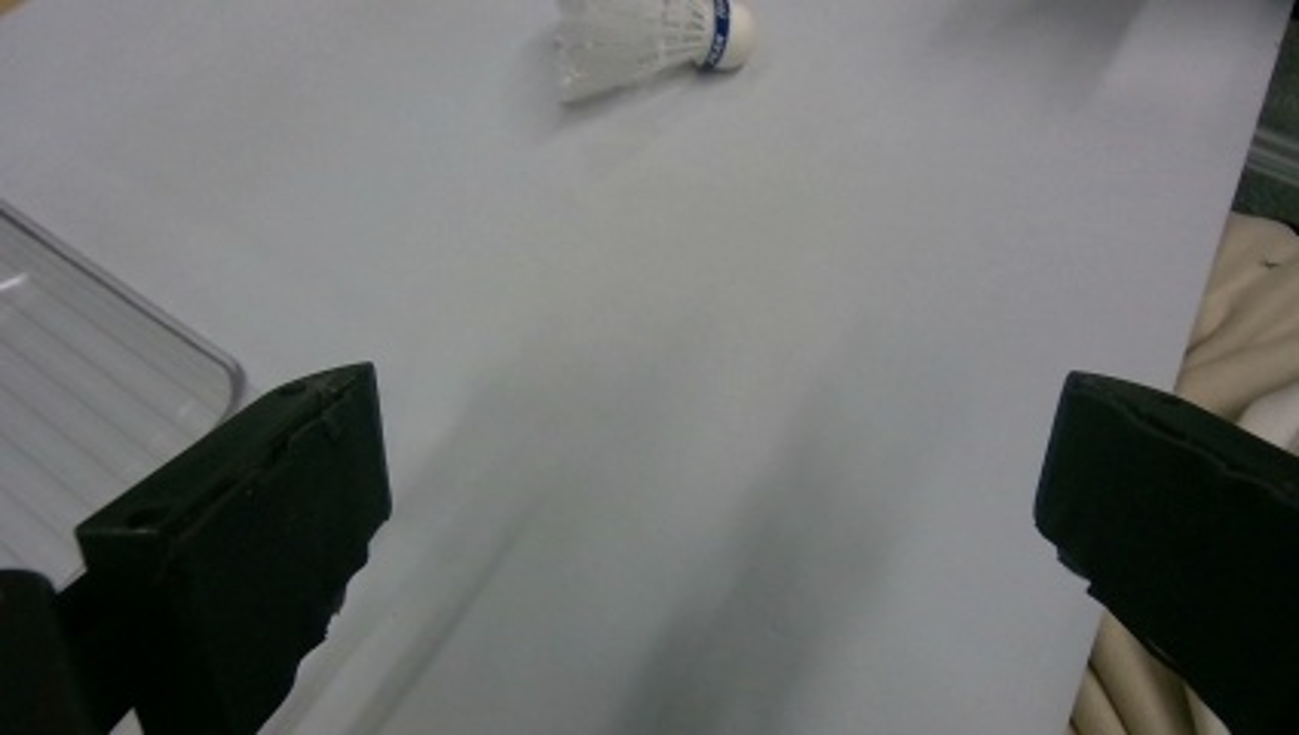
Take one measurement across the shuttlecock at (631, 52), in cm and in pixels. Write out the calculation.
Physical size ~ 7.8 cm
Edge pixels: (559, 52), (752, 52)
Size in pixels = 752 - 559 = 193 px
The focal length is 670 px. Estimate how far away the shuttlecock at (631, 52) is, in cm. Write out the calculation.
Depth = focal length * physical size / size in pixels = 670 * 7.8 / 193 = 27.1 cm
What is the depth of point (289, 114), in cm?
27.3
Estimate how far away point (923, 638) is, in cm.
18.0
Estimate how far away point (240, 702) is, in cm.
6.3
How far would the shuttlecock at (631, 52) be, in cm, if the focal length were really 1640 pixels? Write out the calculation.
Depth = focal length * physical size / size in pixels = 1640 * 7.8 / 193 = 66.3 cm
